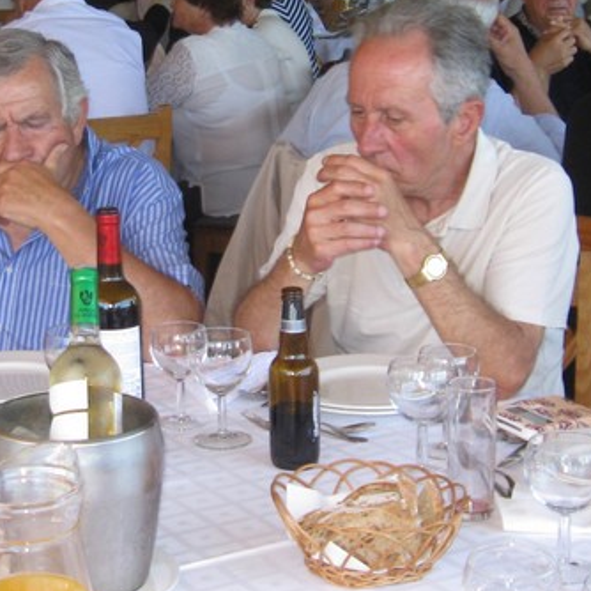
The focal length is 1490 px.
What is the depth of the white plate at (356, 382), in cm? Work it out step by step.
Opposite edges: (319, 386), (389, 386)
Real size ≈ 10.9 cm
Size in the image = 389 − 319 = 70 px
Distance = focal length × real size ÷ size in the image = 1490 × 10.9 ÷ 70 = 232.0 cm
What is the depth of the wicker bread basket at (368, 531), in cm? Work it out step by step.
Opposite edges: (272, 503), (467, 503)
Real size ≈ 22.4 cm
Size in the image = 467 − 272 = 195 px
Distance = focal length × real size ÷ size in the image = 1490 × 22.4 ÷ 195 = 171.2 cm
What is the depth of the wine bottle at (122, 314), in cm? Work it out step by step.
Opposite edges: (115, 208), (123, 393)
Real size ≈ 25.9 cm
Size in the image = √((123 − 115)² + (393 − 208)²) = 185 px
Distance = focal length × real size ÷ size in the image = 1490 × 25.9 ÷ 185 = 208.6 cm
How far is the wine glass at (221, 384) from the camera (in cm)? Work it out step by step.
Opposite edges: (225, 326), (222, 450)
Real size ≈ 17.6 cm
Size in the image = √((225 − 222)² + (450 − 326)²) = 124 px
Distance = focal length × real size ÷ size in the image = 1490 × 17.6 ÷ 124 = 211.5 cm
